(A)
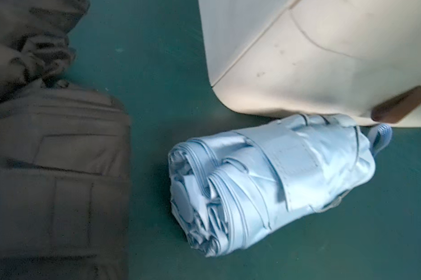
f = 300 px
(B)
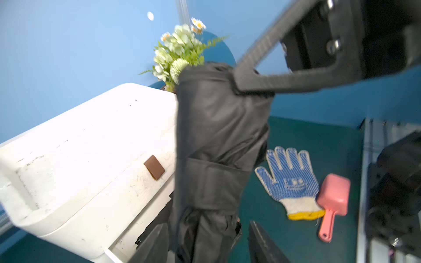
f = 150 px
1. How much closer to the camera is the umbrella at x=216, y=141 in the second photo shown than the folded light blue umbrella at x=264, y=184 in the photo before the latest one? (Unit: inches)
2.3 inches.
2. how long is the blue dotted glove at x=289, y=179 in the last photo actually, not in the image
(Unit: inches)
Around 7.9 inches.
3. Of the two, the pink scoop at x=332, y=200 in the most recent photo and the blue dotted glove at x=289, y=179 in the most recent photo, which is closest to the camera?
The pink scoop.
